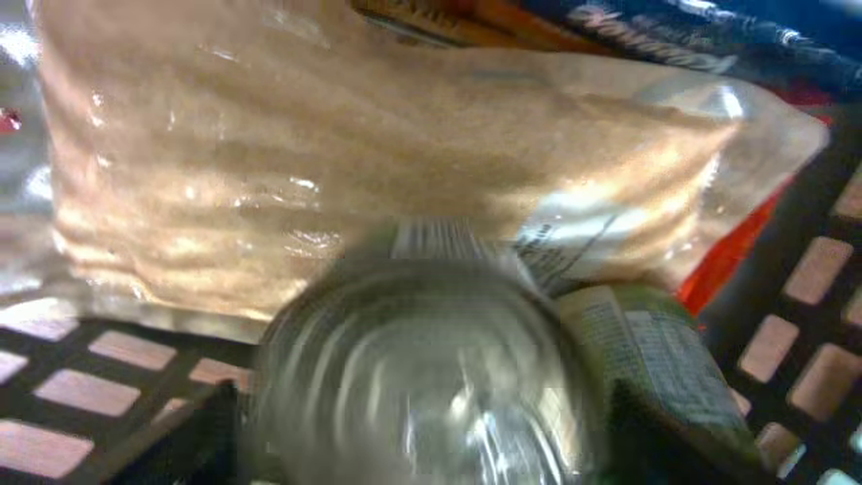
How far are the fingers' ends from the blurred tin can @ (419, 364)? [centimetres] Looks like 2.5 centimetres.
